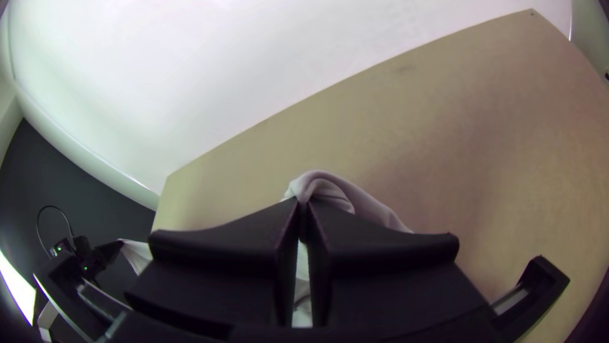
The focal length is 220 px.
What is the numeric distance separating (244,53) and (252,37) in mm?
37

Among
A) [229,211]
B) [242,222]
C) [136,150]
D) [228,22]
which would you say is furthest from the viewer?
[136,150]

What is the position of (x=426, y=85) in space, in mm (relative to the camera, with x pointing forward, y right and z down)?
(248, 163, -79)

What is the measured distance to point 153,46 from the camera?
1.114 feet

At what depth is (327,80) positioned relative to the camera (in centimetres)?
39.7

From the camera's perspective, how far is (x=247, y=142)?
0.46 metres

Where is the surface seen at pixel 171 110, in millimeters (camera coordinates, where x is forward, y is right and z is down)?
(487, -341, -90)

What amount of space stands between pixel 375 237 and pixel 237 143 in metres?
0.48

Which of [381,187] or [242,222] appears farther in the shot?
[381,187]

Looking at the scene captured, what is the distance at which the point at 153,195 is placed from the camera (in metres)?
1.07

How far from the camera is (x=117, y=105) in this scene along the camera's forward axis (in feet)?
1.54

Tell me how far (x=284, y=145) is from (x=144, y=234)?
5.625ft

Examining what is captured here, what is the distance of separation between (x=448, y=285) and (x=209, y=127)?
1.876 ft

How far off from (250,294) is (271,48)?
382 mm

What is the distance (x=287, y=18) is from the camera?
0.31 meters

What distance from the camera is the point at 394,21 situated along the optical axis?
29.2 centimetres

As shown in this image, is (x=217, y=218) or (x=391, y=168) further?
(x=217, y=218)

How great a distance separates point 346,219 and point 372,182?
0.587ft

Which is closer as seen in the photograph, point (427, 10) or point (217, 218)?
point (427, 10)

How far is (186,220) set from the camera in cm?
47.5

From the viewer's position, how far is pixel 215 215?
0.40 metres

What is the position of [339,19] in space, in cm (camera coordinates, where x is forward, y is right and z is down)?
(30.5, 5.7, -20.1)

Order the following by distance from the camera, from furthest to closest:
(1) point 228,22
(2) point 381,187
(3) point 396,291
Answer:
(1) point 228,22 > (2) point 381,187 > (3) point 396,291
